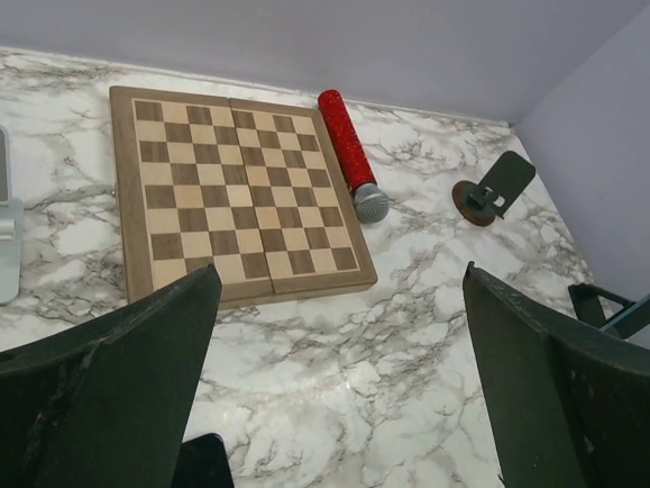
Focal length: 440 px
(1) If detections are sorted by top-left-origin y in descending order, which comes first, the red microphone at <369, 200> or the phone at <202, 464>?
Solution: The phone
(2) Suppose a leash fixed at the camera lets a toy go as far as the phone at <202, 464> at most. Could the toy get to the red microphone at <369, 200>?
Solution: No
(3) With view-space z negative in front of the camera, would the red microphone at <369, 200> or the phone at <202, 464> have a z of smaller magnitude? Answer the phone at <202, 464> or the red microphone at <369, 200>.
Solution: The phone
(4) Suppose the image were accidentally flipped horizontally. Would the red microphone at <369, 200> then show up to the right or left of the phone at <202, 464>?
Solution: Left
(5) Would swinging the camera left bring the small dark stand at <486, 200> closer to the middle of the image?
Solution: No
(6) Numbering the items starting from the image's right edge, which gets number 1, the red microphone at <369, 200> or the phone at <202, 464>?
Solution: The red microphone
